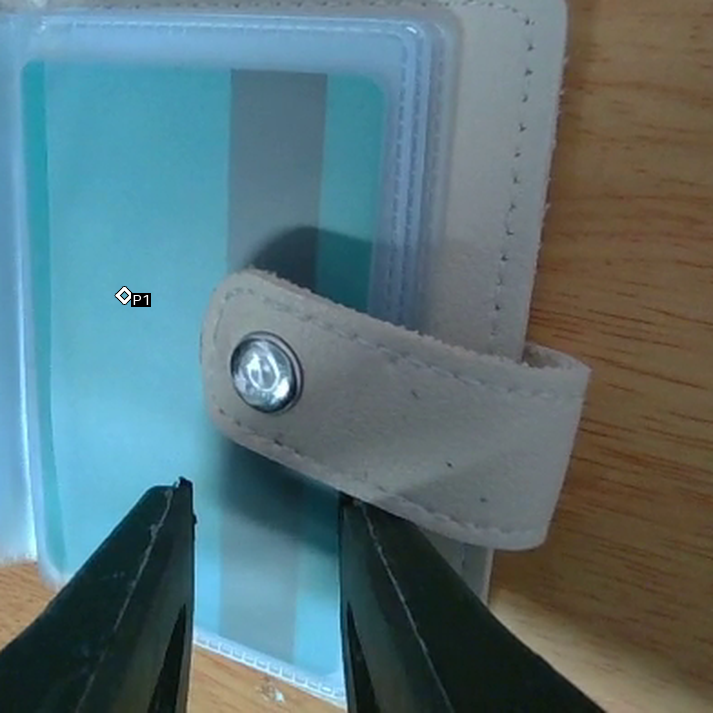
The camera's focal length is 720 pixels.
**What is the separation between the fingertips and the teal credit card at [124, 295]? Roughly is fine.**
37 mm

